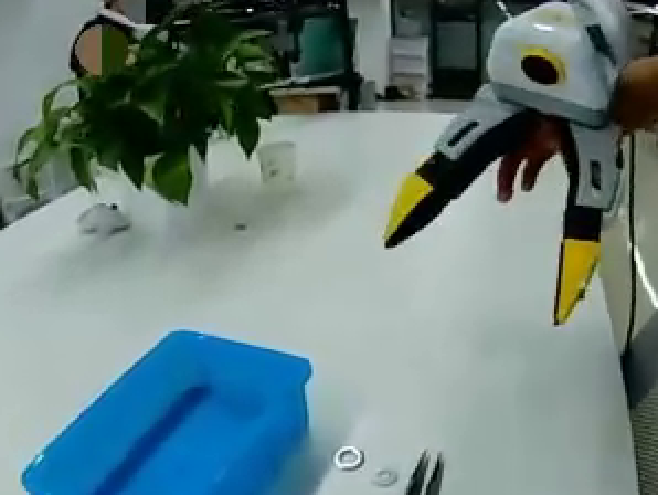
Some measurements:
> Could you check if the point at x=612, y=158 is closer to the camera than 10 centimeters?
no
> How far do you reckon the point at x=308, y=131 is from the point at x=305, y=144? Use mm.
I'd say 205 millimeters.
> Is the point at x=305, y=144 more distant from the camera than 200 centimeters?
no
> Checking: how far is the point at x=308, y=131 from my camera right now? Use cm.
Looks like 139.3 centimeters.
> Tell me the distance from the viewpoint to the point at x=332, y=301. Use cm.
Roughly 45.9 centimeters from the viewpoint.
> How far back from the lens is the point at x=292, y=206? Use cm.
It's about 73.5 centimeters away.
